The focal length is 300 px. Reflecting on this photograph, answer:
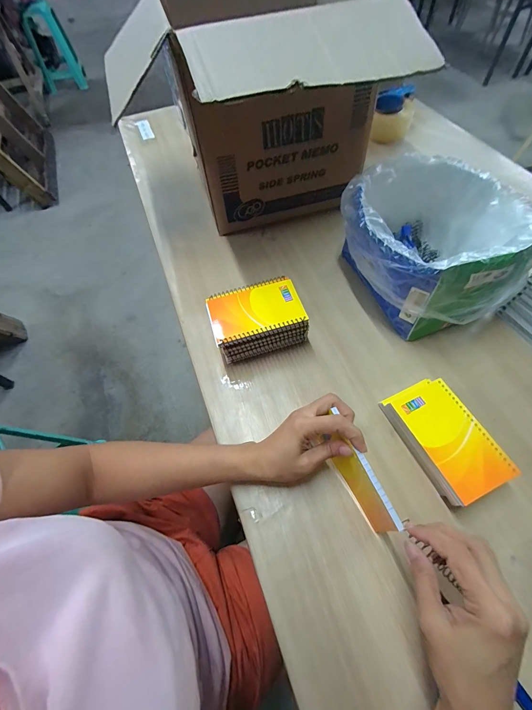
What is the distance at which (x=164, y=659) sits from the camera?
0.207 m

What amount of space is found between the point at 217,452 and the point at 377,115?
875 millimetres

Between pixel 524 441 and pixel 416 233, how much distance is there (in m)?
0.394

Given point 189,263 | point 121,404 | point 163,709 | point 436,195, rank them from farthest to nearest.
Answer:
point 121,404, point 189,263, point 436,195, point 163,709

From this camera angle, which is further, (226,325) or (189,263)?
(189,263)

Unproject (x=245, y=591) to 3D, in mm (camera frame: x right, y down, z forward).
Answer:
(-31, 347, 442)

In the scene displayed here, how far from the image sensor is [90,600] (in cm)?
19.8

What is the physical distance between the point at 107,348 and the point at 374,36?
170.1 centimetres

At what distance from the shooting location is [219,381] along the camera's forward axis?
0.454m

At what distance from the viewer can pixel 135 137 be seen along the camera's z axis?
87.0cm

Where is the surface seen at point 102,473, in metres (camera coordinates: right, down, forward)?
(-0.189, 0.137, 0.347)

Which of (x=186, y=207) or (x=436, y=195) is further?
(x=186, y=207)

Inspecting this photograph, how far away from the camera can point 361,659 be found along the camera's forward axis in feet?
0.969

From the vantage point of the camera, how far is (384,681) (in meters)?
0.285

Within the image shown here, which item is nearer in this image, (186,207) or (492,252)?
(492,252)

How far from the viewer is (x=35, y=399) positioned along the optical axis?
5.058 ft

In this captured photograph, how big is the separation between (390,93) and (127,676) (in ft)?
3.570

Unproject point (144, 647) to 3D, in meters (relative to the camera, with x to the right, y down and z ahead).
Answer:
(-0.081, 0.194, 0.201)

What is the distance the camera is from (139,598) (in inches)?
8.79

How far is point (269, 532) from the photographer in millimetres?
350

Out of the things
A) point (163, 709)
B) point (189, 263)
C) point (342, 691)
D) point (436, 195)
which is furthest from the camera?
point (189, 263)

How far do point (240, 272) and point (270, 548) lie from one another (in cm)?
45.9

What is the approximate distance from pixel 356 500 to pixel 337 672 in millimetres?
155
